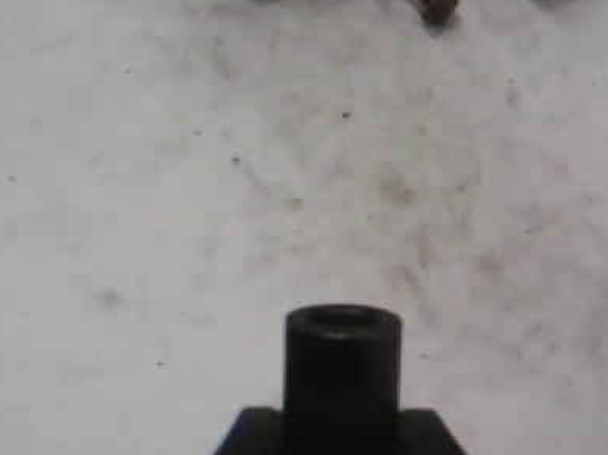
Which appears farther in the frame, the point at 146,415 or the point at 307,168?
the point at 307,168

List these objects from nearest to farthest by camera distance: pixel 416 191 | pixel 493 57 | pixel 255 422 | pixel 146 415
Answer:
pixel 255 422, pixel 146 415, pixel 416 191, pixel 493 57

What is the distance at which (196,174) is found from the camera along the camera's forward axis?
1.110ft

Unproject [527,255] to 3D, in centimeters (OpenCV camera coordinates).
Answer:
(9.9, 1.2, 33.5)

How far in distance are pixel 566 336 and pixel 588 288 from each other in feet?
0.08

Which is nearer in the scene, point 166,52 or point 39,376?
point 39,376

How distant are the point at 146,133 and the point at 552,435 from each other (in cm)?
21.7

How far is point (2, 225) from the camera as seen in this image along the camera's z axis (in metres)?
0.33

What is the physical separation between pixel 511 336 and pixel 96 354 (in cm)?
17.3

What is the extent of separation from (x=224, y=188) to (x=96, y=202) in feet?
0.18

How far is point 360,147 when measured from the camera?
347 millimetres

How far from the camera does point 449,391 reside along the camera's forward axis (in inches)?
12.38

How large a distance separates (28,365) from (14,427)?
24 mm

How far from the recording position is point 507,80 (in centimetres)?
36.3

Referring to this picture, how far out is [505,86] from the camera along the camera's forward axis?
0.36 metres

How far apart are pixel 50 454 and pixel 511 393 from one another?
0.611 ft

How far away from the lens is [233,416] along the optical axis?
0.31 m

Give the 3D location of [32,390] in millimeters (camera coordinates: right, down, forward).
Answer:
(-107, 64, 307)

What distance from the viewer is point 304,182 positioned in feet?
1.12

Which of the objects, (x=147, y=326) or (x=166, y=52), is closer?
(x=147, y=326)

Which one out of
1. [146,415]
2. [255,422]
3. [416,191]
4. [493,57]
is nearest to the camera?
[255,422]

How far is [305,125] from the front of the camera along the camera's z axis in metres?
0.35

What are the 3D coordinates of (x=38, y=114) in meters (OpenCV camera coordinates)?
(-0.115, -0.049, 0.342)
